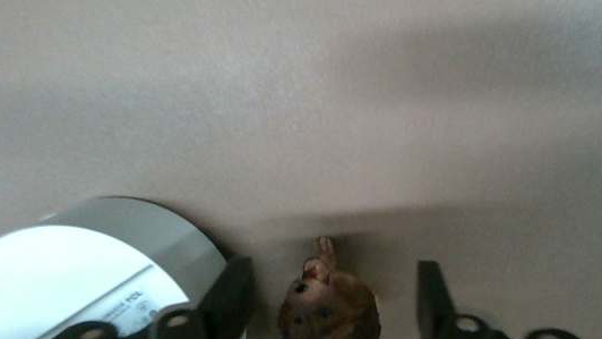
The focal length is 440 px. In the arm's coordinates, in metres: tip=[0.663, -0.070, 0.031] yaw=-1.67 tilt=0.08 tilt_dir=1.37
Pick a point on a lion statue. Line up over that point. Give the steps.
Lion statue: pixel (326, 320)
Spot straight below the gripper: (333, 297)
Error right in the image ~ 0.002 m
Error up in the image ~ 0.007 m, after correcting for the viewing angle (in raw pixels, the point is below the landing spot)
Image right, in the arm's axes = (cos(yaw), sin(yaw)) = (cos(-1.67), sin(-1.67)) = (-0.099, -0.995)
Image up, in the arm's axes = (-sin(yaw), cos(yaw)) = (0.995, -0.099)
Move = error right * image right + error up * image up = 0.002 * (-0.099, -0.995) + 0.007 * (0.995, -0.099) = (0.007, -0.003) m
New position = tip + move = (0.663, -0.070) + (0.007, -0.003) = (0.670, -0.073) m
Length of the move = sqrt(0.007**2 + (-0.003)**2) = 0.008 m
Lined up already (within 0.02 m)? 0.008 < 0.02, so yes
